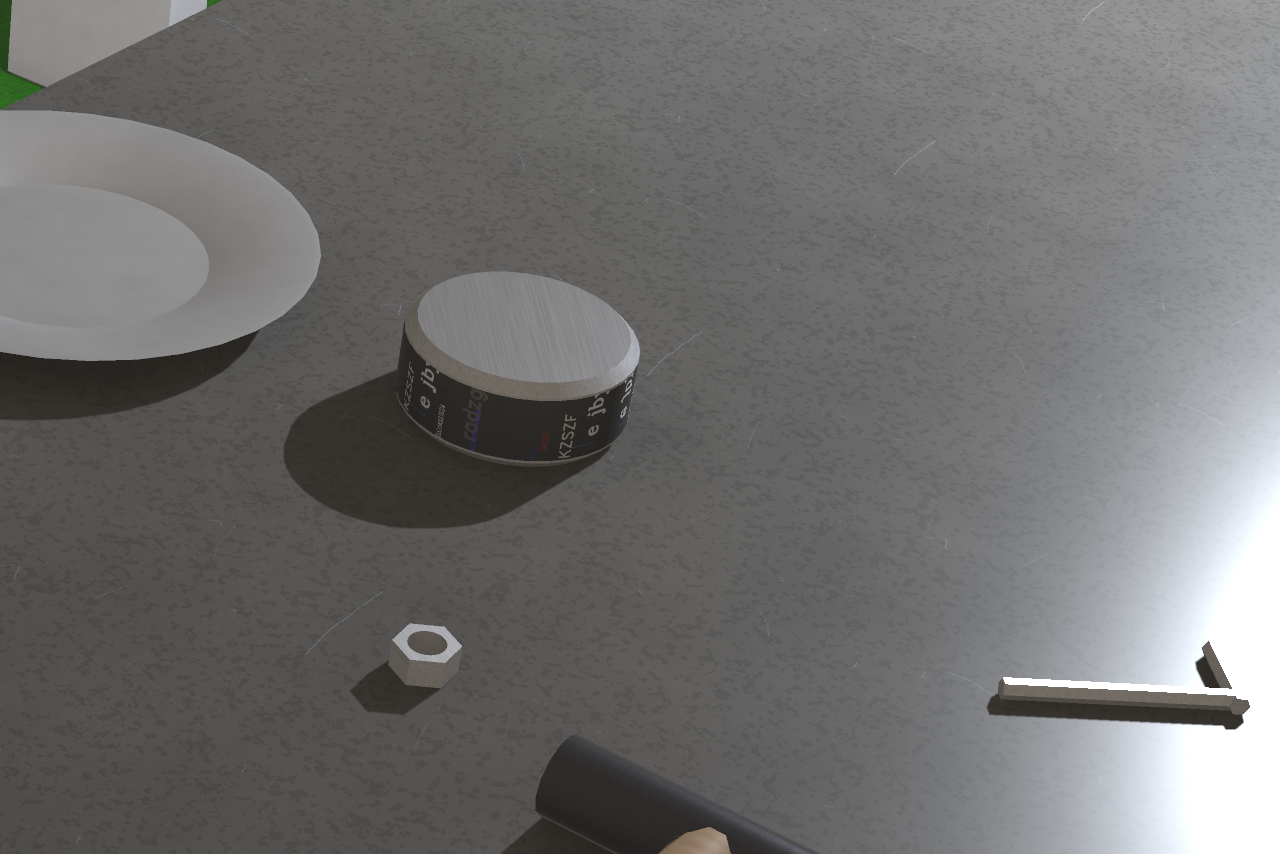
Input: Find the distance between the hex key at pixel <1138, 692> and the camera.
Output: 39.7 inches
Input: If you measured straight from the nut at pixel <425, 655> to the hex key at pixel <1138, 692> with a ruler, what would you get?
Output: 9.4 inches
Input: Please report the distance between the lens and the nut at pixel <425, 655>.
Output: 37.5 inches
Input: Work out how far the spot at pixel <637, 246> is from the camera's viewpoint.
Output: 48.3 inches
Input: What's the distance from my viewpoint to the spot at pixel <436, 21>?
Output: 54.3 inches
Input: I'm checking: the spot at pixel <244, 318> further than 20 inches from the camera? (yes/no)
Output: Yes
